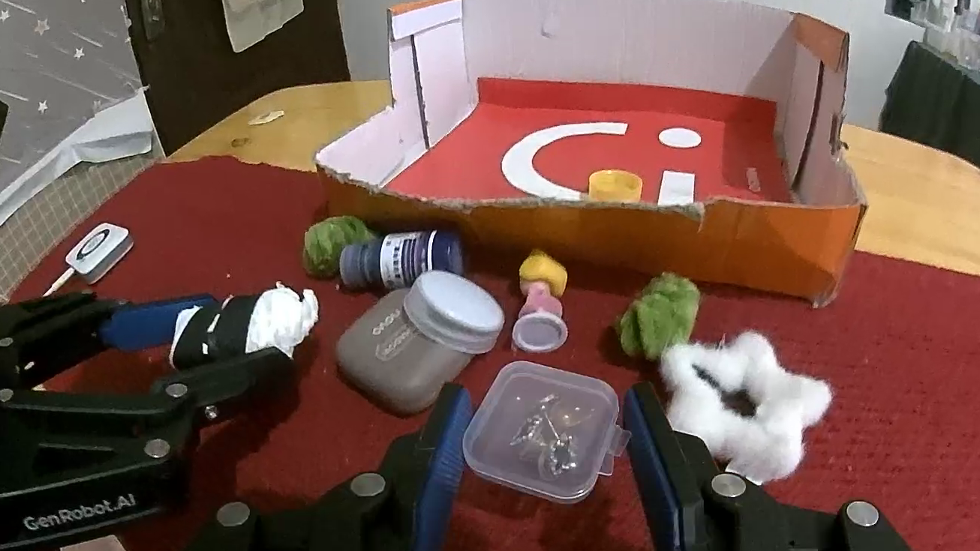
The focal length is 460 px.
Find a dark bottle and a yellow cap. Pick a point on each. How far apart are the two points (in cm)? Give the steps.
Dark bottle: pixel (406, 258), depth ≈ 19.8 cm
Yellow cap: pixel (616, 187), depth ≈ 25.9 cm
Gap in the image plane ≈ 11.1 cm
Depth gap = 25.9 − 19.8 = 6.1 cm
Distance = √(gap in the image plane² + depth gap²) = √(11.1² + 6.1²) = 12.7 cm
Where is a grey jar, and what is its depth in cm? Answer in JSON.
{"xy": [413, 351], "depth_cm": 16.1}
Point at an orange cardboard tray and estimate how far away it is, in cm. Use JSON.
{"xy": [698, 243], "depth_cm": 18.5}
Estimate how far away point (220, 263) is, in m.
0.24
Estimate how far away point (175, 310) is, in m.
0.14
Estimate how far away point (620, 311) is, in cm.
19.8
